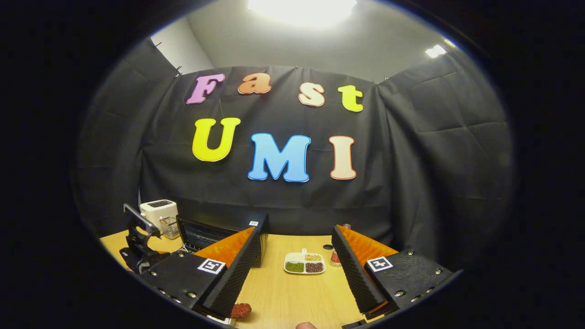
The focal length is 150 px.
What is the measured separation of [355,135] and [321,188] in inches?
16.30

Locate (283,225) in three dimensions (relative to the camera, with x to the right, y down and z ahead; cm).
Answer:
(-5.3, 34.2, 72.0)

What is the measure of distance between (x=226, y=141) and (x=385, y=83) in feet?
4.25

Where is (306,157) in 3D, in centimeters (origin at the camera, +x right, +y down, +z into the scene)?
(7.0, -6.1, 77.6)

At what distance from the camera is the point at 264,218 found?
20.60 inches

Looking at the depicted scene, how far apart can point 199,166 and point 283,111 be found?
61.4 cm

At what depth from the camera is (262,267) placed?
0.40 metres

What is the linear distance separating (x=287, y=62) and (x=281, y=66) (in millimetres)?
269

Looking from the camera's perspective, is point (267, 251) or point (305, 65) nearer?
point (267, 251)

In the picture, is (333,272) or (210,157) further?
(210,157)

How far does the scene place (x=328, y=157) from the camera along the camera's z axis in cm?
78.5

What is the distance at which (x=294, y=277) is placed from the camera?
350 millimetres

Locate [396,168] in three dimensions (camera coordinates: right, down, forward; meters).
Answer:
(0.630, 0.009, 0.740)

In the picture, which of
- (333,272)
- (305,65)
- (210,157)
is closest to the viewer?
(333,272)

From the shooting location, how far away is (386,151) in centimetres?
81.6

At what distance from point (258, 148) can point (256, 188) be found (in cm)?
24.1

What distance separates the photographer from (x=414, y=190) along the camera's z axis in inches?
24.65

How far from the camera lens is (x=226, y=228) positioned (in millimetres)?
387

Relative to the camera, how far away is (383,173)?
79.4 centimetres

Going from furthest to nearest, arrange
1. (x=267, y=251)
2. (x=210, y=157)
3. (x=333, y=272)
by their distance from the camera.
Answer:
(x=210, y=157) > (x=267, y=251) > (x=333, y=272)

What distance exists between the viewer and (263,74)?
0.83 metres

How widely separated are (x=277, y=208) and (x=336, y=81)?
1.06m
